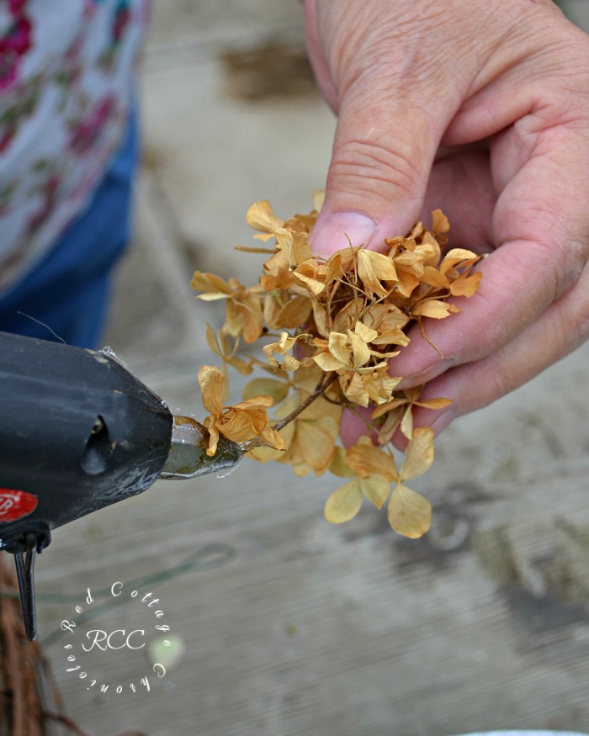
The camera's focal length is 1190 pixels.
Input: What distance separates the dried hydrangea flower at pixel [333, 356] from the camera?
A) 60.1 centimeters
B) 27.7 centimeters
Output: B)
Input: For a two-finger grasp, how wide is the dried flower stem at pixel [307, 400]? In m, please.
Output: 0.002 meters
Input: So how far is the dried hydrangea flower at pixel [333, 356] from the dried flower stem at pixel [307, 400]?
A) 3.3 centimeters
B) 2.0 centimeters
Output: B)
